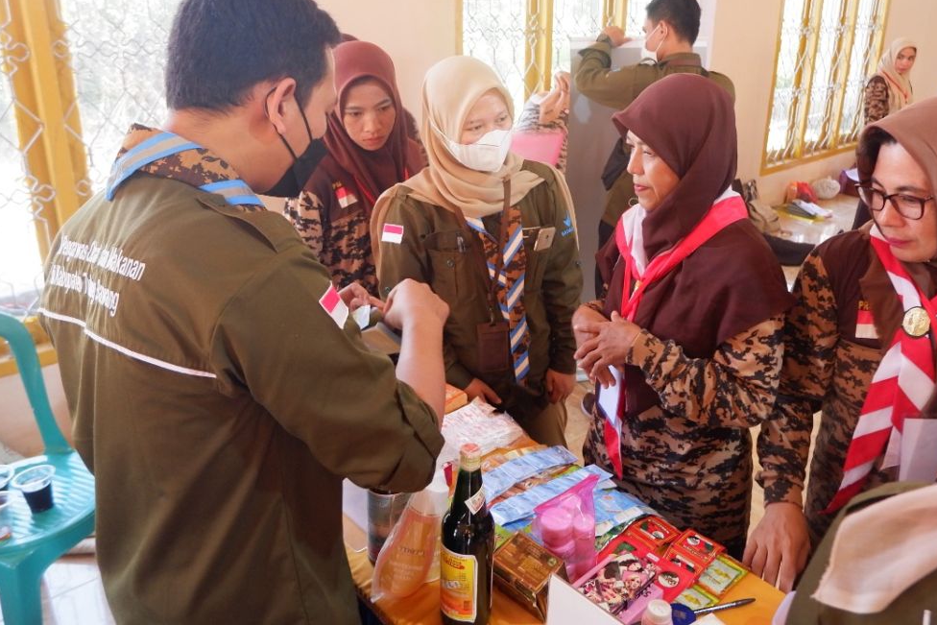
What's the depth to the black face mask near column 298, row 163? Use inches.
51 inches
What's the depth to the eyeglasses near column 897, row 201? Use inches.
52 inches
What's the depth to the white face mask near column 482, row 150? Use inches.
78 inches
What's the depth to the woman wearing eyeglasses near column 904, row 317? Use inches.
53 inches
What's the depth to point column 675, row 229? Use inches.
61 inches
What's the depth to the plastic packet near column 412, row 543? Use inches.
48 inches
